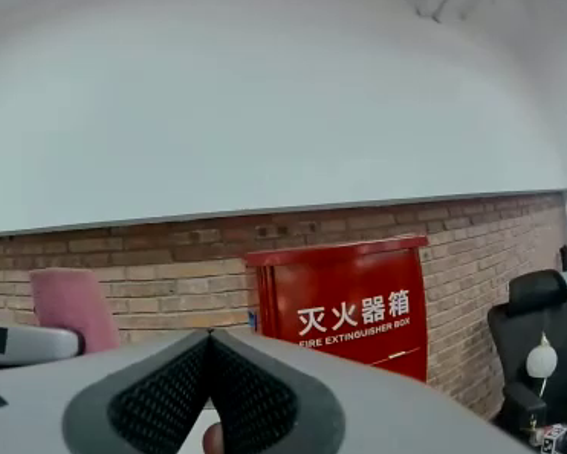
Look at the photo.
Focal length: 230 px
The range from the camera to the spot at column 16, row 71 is 451 millimeters.
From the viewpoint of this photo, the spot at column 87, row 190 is 539 millimeters away.
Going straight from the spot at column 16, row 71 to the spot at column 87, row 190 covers 833 millimeters.
